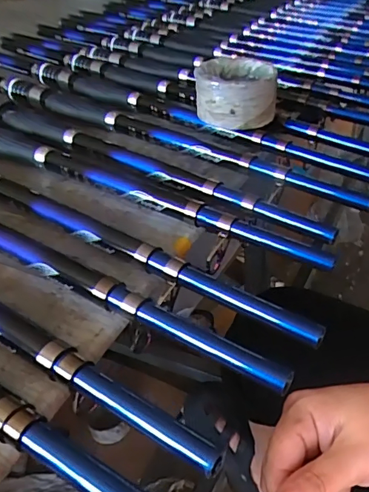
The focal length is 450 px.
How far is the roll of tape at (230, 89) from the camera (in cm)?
46.9
